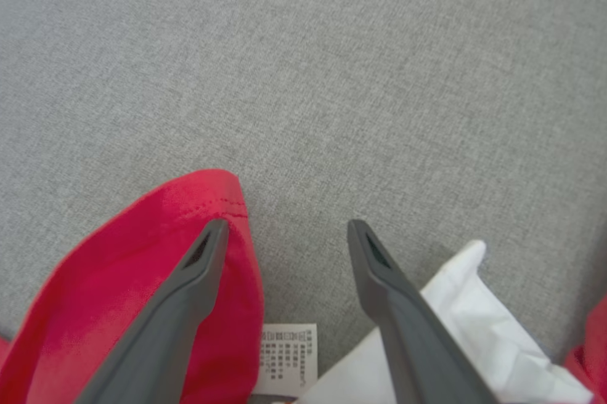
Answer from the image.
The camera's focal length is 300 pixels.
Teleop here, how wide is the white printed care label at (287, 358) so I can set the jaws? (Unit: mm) My estimate is 21 millimeters.
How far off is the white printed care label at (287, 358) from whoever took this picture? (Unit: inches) The white printed care label at (287, 358) sits about 4 inches away.
